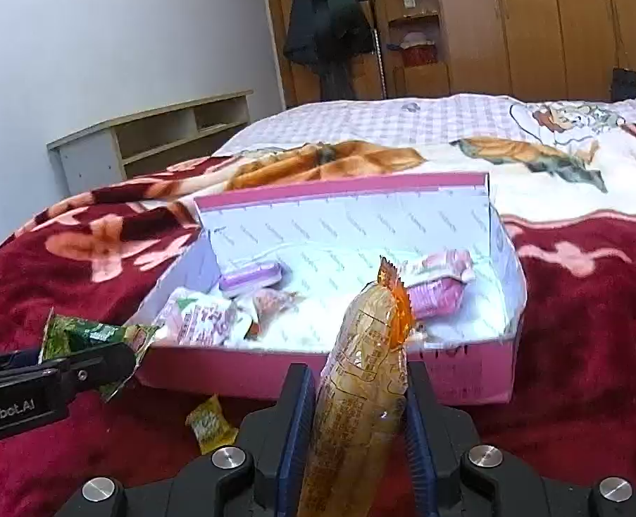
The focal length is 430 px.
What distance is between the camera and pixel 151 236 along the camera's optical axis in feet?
1.951

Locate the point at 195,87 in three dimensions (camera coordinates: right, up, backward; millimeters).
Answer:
(-766, 1035, -2439)

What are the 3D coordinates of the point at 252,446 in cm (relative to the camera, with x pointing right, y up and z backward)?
(-1.4, -3.9, -8.5)

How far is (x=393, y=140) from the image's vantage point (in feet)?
3.018

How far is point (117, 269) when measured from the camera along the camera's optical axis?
0.515m

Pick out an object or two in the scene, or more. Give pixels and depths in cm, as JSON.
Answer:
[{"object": "wardrobe", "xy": [499, 1], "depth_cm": 229.6}, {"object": "long orange cracker pack", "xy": [358, 424], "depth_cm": 10.4}, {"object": "pink box", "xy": [471, 381], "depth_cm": 22.7}]

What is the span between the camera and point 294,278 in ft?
1.349

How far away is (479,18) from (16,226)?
2.827m

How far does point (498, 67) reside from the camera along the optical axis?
98.24 inches

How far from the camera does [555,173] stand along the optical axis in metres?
0.590

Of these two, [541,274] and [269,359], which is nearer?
[269,359]

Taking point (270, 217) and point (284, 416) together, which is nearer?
point (284, 416)

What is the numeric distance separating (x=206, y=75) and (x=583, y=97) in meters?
2.495

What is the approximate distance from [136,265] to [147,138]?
1.379 metres

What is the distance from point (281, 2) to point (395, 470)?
3819mm

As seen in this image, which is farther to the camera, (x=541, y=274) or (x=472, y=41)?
(x=472, y=41)

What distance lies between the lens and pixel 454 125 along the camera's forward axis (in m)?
0.925

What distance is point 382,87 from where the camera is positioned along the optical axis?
322.6 cm
